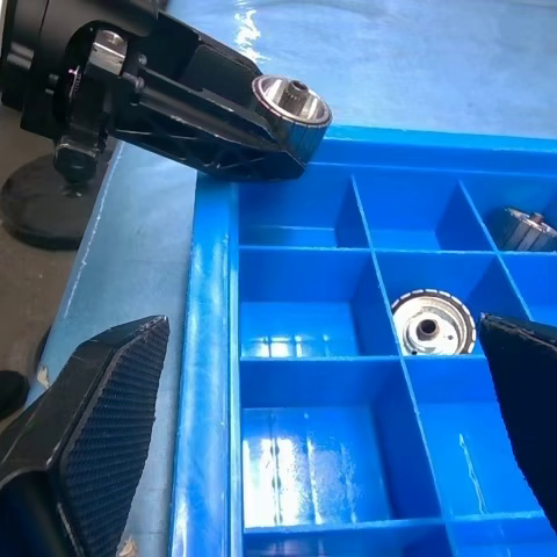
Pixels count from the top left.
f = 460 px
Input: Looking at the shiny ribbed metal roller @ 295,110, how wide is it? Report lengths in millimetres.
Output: 33
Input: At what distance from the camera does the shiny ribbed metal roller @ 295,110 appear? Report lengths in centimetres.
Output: 17.2
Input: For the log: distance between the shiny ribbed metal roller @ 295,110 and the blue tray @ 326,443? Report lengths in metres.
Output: 0.132
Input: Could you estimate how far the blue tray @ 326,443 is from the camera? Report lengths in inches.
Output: 7.3
